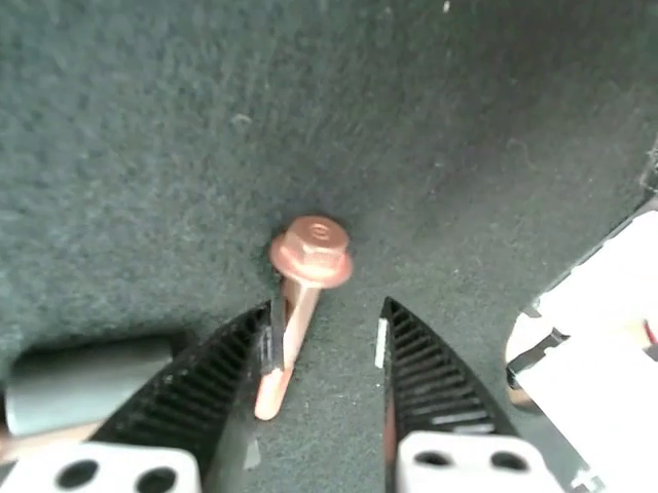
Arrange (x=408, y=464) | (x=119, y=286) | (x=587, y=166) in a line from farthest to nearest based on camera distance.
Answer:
(x=587, y=166)
(x=119, y=286)
(x=408, y=464)

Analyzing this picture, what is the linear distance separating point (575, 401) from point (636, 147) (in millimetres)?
107

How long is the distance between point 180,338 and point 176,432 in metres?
0.046

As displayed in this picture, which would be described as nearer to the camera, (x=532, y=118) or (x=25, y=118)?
(x=25, y=118)

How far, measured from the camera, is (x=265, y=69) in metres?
0.092

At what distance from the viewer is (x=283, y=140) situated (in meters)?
0.102

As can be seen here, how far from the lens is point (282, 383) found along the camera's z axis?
5.59 inches

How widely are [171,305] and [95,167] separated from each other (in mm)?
41

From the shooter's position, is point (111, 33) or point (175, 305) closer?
point (111, 33)

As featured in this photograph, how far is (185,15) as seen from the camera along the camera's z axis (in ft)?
0.267

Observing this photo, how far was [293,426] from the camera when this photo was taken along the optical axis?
6.80 inches

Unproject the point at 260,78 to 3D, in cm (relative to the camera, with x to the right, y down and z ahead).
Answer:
(-1.2, -3.2, 9.3)

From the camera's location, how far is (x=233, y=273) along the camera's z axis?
0.391ft

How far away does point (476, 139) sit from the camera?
0.410 feet

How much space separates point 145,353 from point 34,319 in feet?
0.084

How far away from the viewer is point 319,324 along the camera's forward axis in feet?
0.472

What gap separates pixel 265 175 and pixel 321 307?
50 mm

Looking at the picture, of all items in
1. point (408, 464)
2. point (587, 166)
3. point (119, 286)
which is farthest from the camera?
point (587, 166)

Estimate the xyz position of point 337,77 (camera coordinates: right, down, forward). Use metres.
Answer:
(0.004, -0.035, 0.099)

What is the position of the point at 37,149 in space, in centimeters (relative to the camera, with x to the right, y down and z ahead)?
(-5.0, -1.6, 8.4)

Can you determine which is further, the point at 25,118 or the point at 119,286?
the point at 119,286

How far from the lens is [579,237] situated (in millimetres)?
173

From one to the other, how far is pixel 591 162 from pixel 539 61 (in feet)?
0.162
